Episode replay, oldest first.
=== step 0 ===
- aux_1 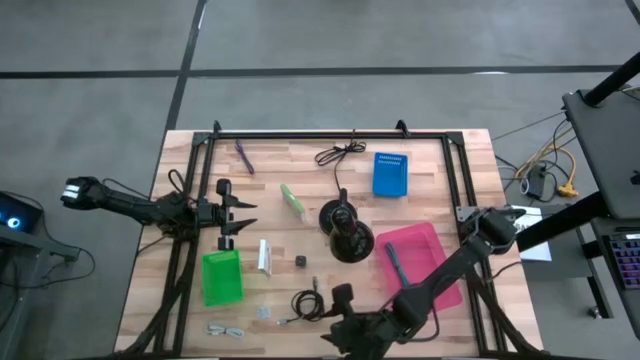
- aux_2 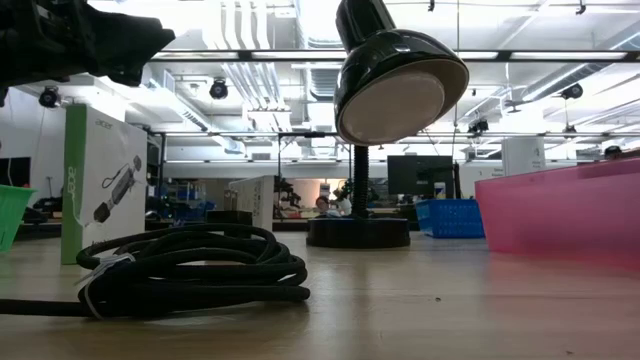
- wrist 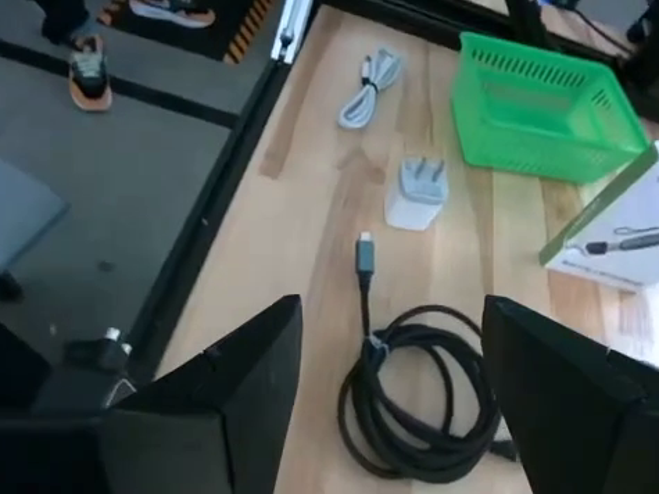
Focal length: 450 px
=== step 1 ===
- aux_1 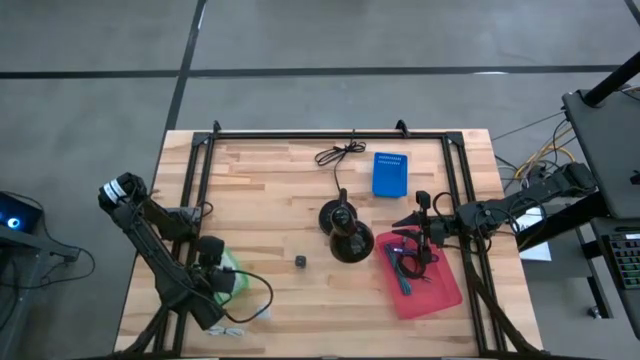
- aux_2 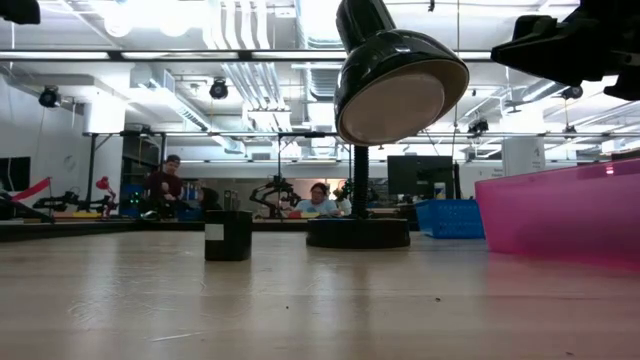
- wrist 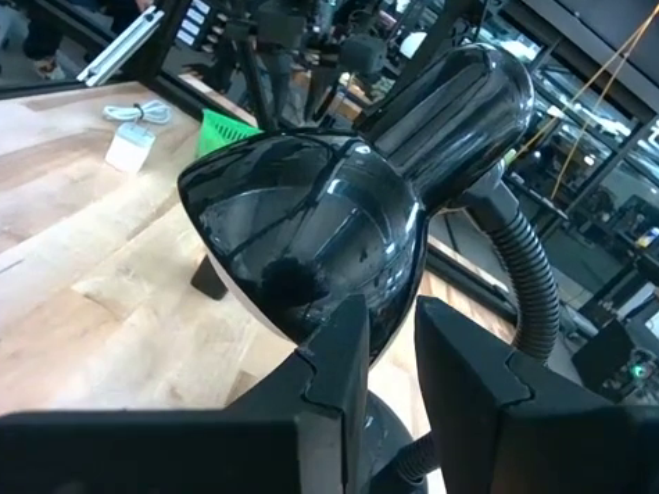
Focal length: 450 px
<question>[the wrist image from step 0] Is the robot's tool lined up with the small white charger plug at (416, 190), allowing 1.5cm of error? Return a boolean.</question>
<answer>False</answer>
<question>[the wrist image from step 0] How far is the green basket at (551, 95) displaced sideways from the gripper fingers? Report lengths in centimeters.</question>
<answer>16.8cm right</answer>
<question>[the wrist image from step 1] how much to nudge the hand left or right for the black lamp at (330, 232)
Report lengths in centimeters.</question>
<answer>2.2cm left</answer>
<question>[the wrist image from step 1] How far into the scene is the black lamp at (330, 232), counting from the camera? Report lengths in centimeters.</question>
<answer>18.9cm</answer>
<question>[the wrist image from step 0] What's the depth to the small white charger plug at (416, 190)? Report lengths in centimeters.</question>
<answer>29.1cm</answer>
